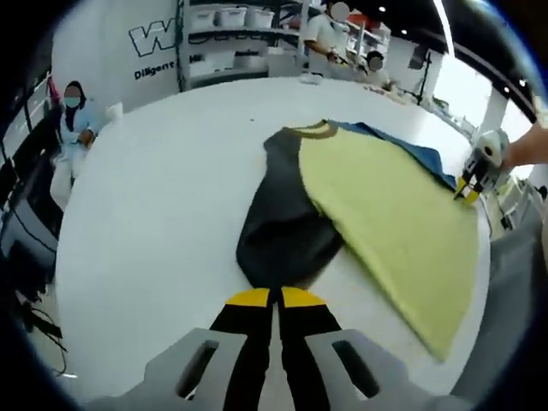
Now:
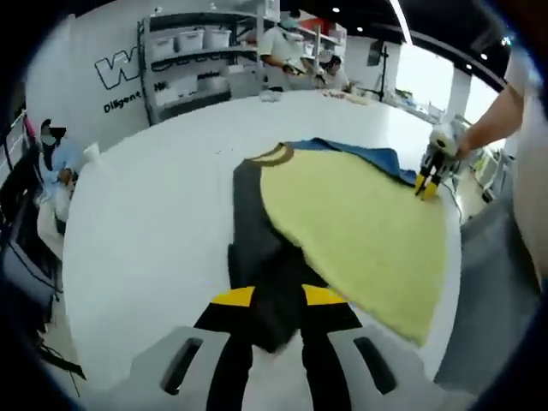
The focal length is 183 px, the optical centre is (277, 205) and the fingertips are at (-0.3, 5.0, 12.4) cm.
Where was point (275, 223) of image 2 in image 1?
[311, 193]
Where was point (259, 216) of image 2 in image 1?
[294, 183]
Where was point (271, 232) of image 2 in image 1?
[303, 200]
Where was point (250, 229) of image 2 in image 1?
[276, 194]
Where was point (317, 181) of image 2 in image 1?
[360, 163]
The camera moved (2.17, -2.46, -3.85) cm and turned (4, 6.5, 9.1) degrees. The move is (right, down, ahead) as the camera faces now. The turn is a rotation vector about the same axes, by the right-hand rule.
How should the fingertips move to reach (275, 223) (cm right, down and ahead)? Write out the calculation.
Match in image 1: (311, 193)
Lens distortion: too large to triangulate
Depth: about 26.1 cm
Right of the camera: about -0.4 cm
Down from the camera: about 2.7 cm
From the fingertips = (right, down, depth) - fingertips = (-0.4, 2.7, 26.1) - (-0.3, 5.0, 12.4) = (-0.1, -2.3, 13.7) cm
Between the fingers? no
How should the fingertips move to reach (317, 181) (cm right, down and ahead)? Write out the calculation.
Match in image 1: (360, 163)
Lens distortion: too large to triangulate
Depth: about 34.3 cm
Right of the camera: about 7.6 cm
Down from the camera: about -4.7 cm
From the fingertips = (right, down, depth) - fingertips = (7.6, -4.7, 34.3) - (-0.3, 5.0, 12.4) = (7.9, -9.7, 21.9) cm
Between the fingers? no
